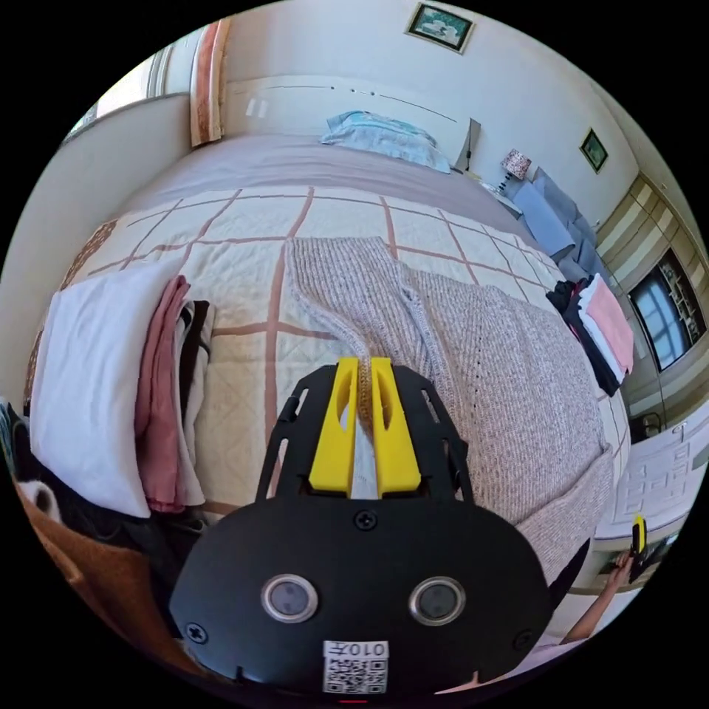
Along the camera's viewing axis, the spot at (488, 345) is 29.6 cm out.
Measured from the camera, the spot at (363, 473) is 19.7 cm away.
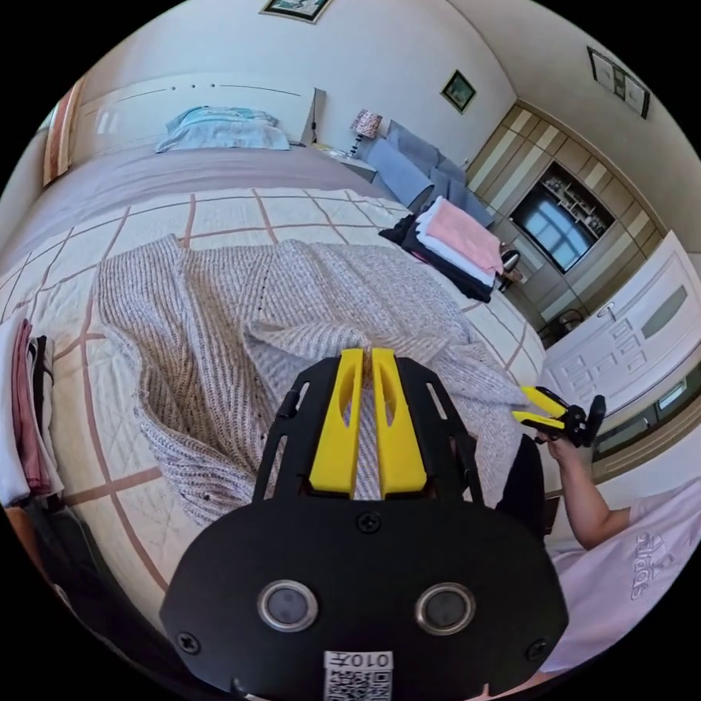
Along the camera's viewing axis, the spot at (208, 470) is 14.6 cm out.
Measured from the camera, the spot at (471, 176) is 287.5 cm away.
